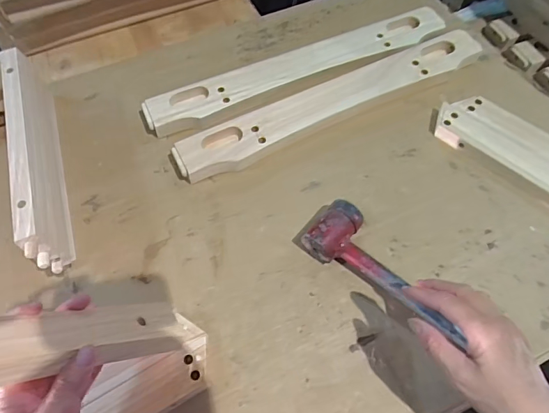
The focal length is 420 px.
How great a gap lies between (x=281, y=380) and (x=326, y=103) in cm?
37.1

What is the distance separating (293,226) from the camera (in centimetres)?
52.9

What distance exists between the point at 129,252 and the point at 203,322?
0.131 m

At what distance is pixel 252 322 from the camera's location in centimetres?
46.7

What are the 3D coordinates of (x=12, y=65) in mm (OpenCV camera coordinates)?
(-309, -165, 489)

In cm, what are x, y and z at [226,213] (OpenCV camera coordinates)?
(-6.3, 0.9, 53.8)

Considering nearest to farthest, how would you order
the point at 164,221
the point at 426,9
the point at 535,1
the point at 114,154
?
the point at 164,221 → the point at 114,154 → the point at 426,9 → the point at 535,1

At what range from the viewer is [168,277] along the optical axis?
498mm

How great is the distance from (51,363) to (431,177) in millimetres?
475

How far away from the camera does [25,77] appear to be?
49.3 cm

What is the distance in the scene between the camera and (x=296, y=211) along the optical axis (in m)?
0.539

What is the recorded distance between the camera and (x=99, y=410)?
405mm

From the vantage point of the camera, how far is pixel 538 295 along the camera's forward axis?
0.470 m

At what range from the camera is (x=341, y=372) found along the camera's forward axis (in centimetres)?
43.9

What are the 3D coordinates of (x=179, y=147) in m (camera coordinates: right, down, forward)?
(-0.128, -0.079, 0.561)

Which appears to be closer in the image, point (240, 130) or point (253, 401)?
point (253, 401)

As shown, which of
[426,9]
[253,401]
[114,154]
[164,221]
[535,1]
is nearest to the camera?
[253,401]

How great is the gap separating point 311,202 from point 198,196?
15.0 cm

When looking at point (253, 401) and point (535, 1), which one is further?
point (535, 1)

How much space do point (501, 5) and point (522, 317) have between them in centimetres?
66.3

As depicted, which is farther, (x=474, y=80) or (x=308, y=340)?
(x=474, y=80)

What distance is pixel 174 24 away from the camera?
0.764 m

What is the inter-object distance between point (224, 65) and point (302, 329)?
1.435ft
